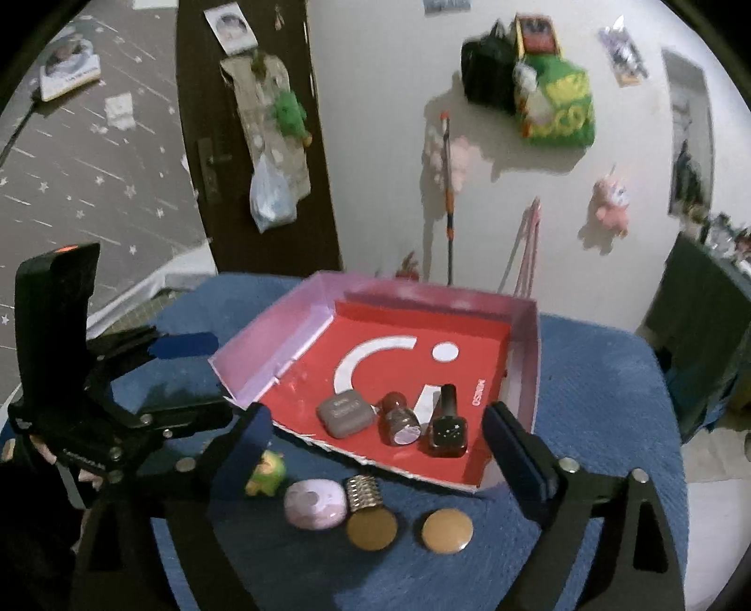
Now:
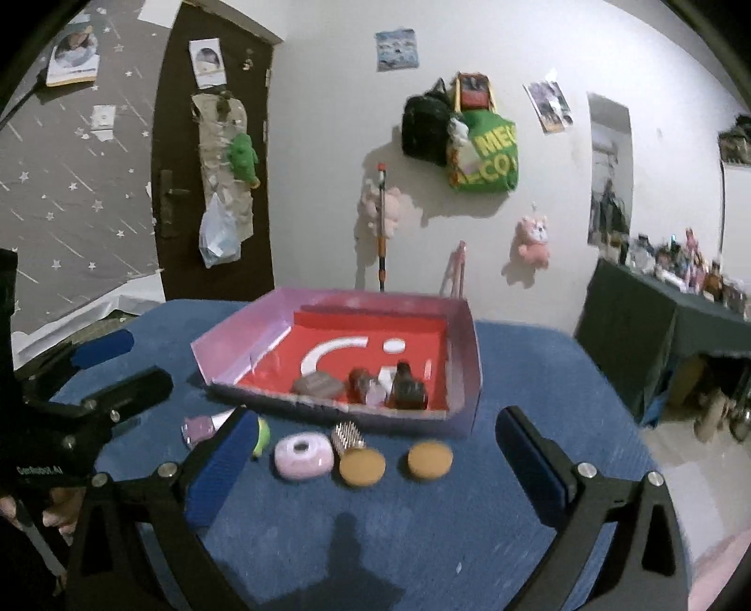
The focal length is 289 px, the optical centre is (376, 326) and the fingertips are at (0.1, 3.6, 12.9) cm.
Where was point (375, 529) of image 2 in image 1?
[370, 594]
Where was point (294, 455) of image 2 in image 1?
[303, 506]
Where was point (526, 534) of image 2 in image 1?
out of view
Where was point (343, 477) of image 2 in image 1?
[349, 537]
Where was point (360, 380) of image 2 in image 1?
[392, 413]
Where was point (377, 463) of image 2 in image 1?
[388, 528]
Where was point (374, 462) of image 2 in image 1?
[385, 526]
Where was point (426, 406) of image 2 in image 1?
[464, 453]
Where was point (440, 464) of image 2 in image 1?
[456, 539]
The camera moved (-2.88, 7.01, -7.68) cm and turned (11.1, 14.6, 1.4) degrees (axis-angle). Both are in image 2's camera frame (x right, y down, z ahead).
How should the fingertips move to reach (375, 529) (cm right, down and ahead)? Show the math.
Same point in image 1: (370, 594)
Lens distortion: too large to triangulate
Depth by eye: about 17.5 cm
Right of the camera: about -0.1 cm
Down from the camera: about 15.1 cm
Offset = (right, down, depth) - fingertips = (-0.1, 15.1, 17.5) - (0.1, 3.6, 12.9) = (-0.2, 11.5, 4.6) cm
Would the fingertips close on that exact spot? no
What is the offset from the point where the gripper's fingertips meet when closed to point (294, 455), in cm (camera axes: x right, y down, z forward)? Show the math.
Same point in image 1: (303, 506)
Lens distortion: too large to triangulate
Depth by eye: about 21.4 cm
Right of the camera: about -6.7 cm
Down from the camera: about 10.7 cm
Offset = (right, down, depth) - fingertips = (-6.7, 10.7, 21.4) - (0.1, 3.6, 12.9) = (-6.8, 7.1, 8.5) cm
Would the fingertips close on that exact spot? no
